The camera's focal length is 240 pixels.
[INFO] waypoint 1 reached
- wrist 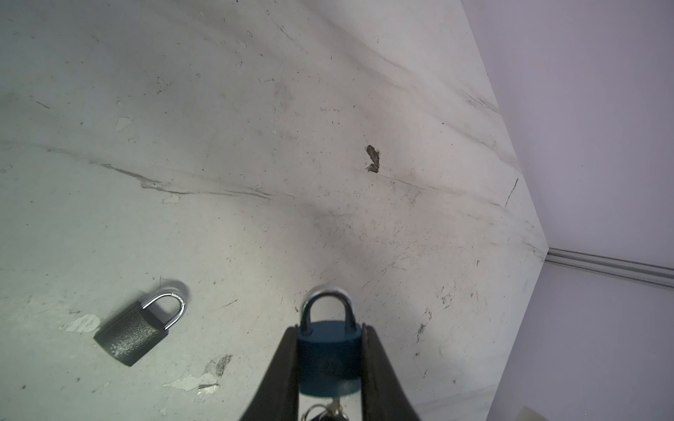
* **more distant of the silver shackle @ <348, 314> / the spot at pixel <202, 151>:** The spot at pixel <202, 151>
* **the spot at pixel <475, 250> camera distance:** 0.423 m
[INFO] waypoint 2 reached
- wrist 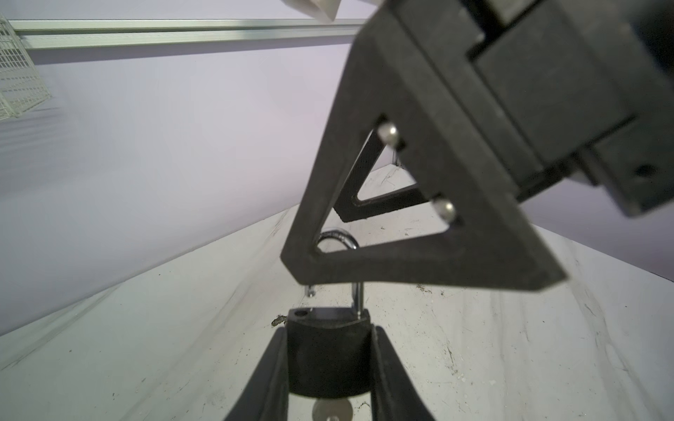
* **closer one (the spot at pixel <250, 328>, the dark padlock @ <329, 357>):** The dark padlock @ <329, 357>
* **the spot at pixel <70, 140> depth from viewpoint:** 0.377 m
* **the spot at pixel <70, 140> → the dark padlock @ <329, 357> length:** 0.530 m
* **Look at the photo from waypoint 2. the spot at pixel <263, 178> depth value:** 0.599 m
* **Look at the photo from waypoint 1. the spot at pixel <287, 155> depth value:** 0.226 m
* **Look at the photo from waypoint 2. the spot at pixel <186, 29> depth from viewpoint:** 0.390 m
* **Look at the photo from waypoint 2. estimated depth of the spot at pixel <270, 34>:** 0.460 m
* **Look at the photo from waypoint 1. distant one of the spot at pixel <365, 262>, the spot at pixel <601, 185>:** The spot at pixel <601, 185>
